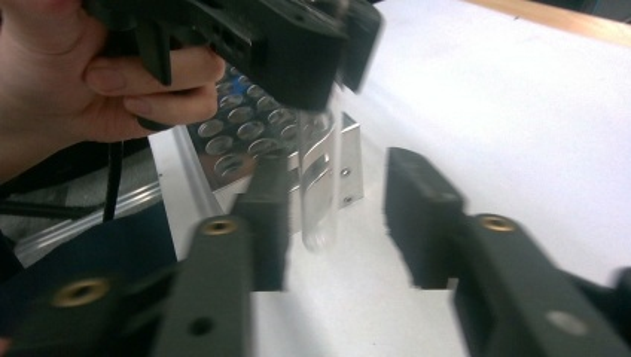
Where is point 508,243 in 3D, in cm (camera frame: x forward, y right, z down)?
(6.6, 4.0, 1.3)

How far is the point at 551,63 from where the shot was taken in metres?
0.35

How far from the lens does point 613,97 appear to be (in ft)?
0.98

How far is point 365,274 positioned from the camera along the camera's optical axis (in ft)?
0.71

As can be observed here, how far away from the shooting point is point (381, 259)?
222 mm

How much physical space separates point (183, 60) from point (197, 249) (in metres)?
0.12

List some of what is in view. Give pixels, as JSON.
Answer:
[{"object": "test tube", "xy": [320, 185]}]

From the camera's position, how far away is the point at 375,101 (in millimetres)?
349

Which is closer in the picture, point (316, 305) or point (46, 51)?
point (46, 51)

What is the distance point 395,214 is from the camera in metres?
0.10

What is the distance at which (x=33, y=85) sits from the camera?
147 millimetres

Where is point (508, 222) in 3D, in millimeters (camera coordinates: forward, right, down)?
(73, 44, 10)

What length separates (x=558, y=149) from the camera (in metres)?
0.27

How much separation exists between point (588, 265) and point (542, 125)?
0.14m

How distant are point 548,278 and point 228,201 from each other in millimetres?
167

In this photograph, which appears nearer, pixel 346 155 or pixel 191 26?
pixel 191 26

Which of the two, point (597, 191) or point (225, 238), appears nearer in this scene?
point (225, 238)

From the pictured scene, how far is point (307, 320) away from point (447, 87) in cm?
28.0
